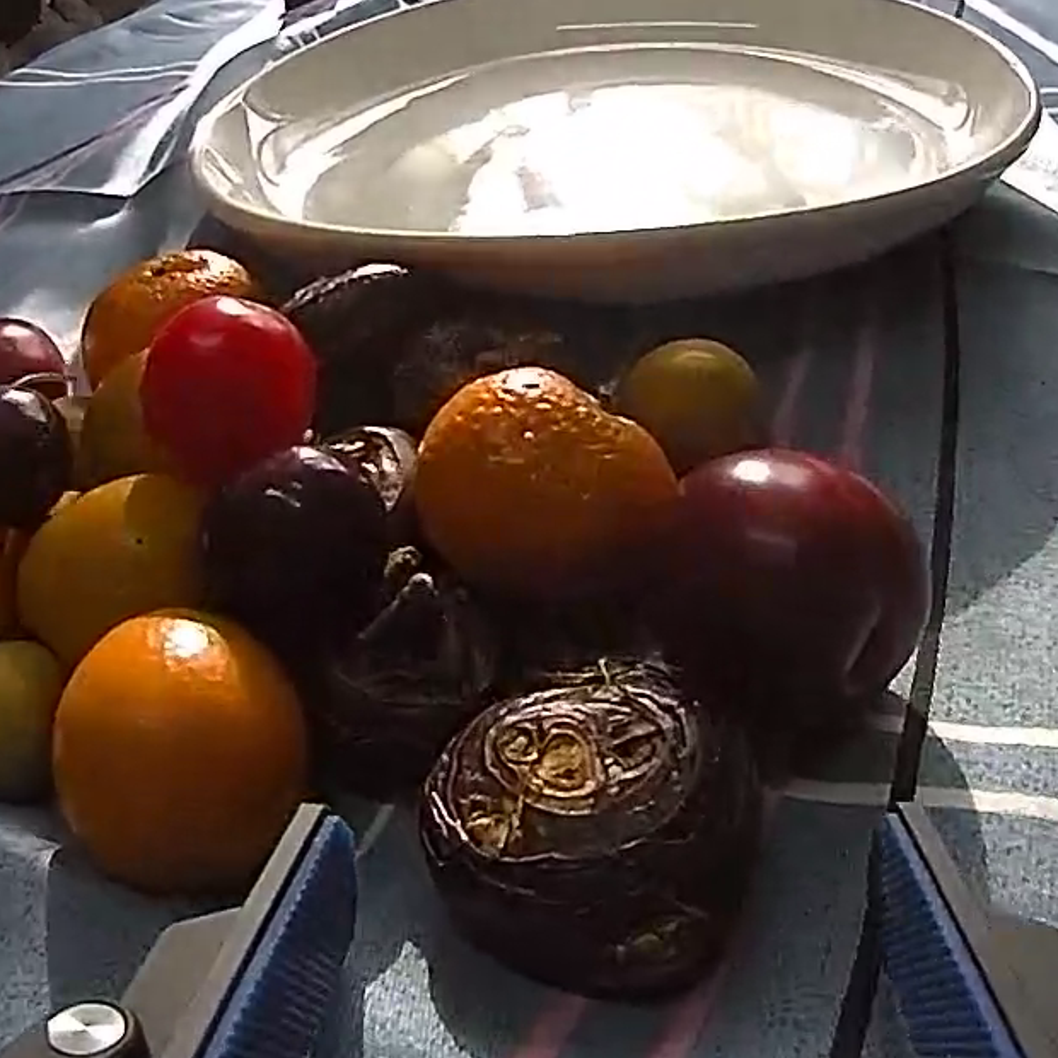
> If I tell someone standing where the camera is to look right of the dark brown wrinkled fruit at pixel (594, 809) to find the orange at pixel (178, 739), is that correct advice?
no
> Project the centers of the dark brown wrinkled fruit at pixel (594, 809) and the orange at pixel (178, 739) onto the image's horizontal axis. Which end of the resulting interval, right or left, comes from the dark brown wrinkled fruit at pixel (594, 809)?
right
